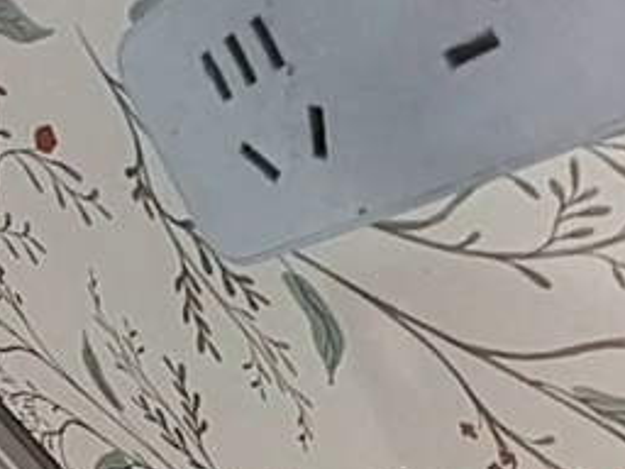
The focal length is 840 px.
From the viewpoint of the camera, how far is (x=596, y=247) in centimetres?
12.6

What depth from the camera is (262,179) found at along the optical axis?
0.411ft

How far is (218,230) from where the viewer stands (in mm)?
138

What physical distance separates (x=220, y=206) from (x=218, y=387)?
0.291ft

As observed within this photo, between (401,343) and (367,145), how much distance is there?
63 mm

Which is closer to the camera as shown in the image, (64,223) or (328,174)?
(328,174)

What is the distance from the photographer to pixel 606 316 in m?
0.130

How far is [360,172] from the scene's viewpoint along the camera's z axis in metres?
0.113

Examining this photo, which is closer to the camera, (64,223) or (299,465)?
(299,465)

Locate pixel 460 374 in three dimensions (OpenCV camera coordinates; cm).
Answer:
(2.8, 2.7, 15.7)

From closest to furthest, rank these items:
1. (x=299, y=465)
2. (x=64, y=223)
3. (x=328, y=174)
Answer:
1. (x=328, y=174)
2. (x=299, y=465)
3. (x=64, y=223)

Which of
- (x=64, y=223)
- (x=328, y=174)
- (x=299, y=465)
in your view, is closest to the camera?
(x=328, y=174)

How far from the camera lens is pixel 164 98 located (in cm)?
13.2

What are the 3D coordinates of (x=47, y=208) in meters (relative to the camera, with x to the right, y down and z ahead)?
(-0.074, -0.006, 0.227)

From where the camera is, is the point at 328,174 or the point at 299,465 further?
the point at 299,465

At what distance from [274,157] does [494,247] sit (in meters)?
0.042

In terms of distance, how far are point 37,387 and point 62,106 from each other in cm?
12.9

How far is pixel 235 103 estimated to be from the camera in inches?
4.80

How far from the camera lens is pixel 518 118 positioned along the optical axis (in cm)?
9.4

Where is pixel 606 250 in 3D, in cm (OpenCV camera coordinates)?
(4.6, 0.3, 12.5)

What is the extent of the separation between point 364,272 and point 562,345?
0.135ft

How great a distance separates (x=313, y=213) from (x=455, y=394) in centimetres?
5.8

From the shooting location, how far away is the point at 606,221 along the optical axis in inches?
4.85
